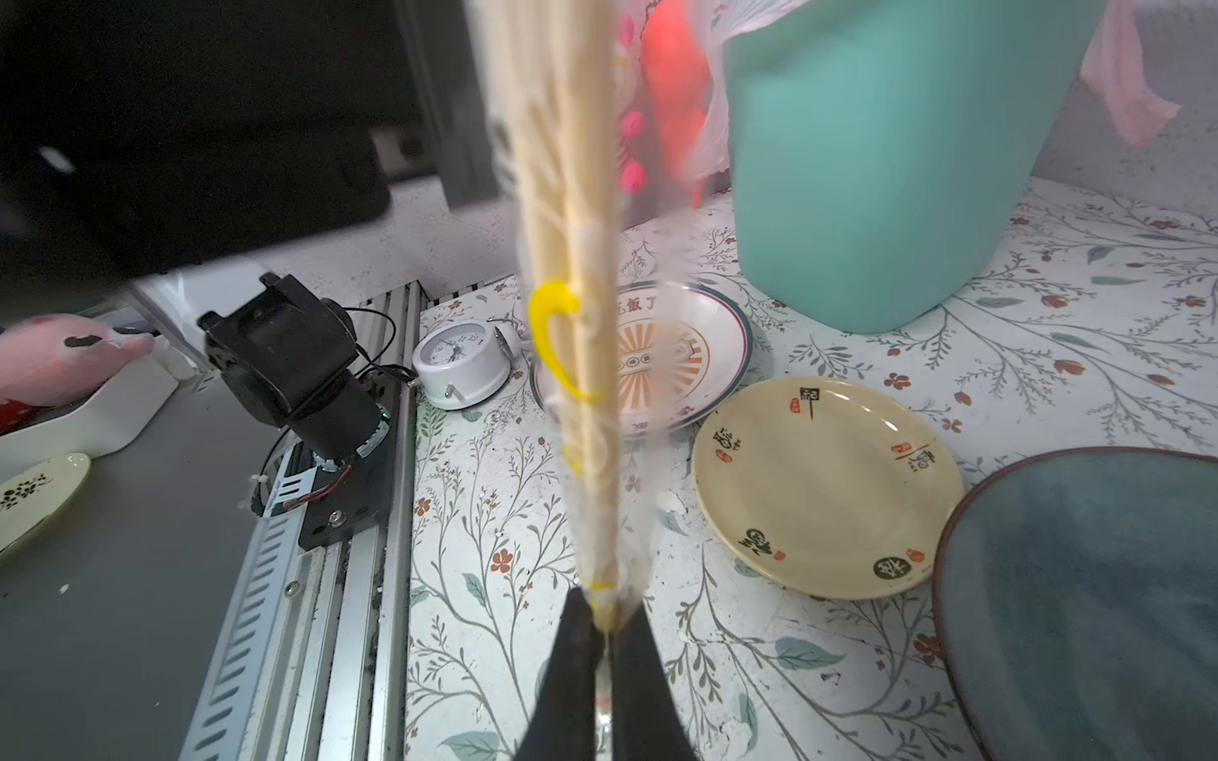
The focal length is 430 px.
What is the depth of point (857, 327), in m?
0.36
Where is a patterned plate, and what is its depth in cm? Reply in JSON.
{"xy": [717, 337], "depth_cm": 38.8}
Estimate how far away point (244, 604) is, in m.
0.32
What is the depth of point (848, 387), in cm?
30.8
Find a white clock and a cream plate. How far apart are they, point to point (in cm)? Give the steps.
White clock: at (467, 352), depth ≈ 41.8 cm
Cream plate: at (826, 477), depth ≈ 27.9 cm
Difference across the image ≈ 29.2 cm
Depth difference = 41.8 − 27.9 = 13.9 cm
Distance = √(difference across the image² + depth difference²) = √(29.2² + 13.9²) = 32.3 cm
